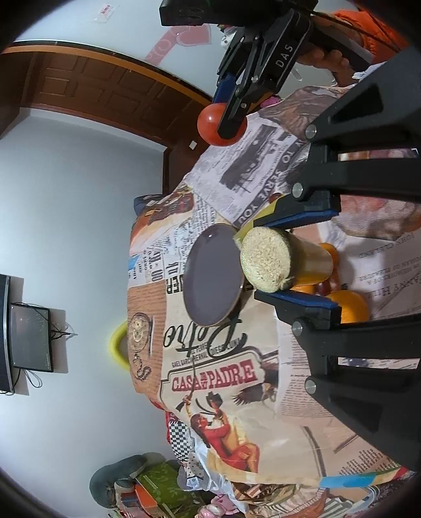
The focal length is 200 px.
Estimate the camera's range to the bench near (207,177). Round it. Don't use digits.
forty-five centimetres
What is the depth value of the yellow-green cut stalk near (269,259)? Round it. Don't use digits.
ten centimetres
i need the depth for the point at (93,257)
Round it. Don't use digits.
one hundred twenty-five centimetres
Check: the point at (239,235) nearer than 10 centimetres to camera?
no
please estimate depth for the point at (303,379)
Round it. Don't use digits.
twenty-one centimetres
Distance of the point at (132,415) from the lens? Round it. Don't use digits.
ninety-seven centimetres
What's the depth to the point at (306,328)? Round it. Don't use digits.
seven centimetres
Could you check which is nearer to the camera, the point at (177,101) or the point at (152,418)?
the point at (152,418)
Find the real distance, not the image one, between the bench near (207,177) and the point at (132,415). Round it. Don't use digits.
one hundred forty-six centimetres
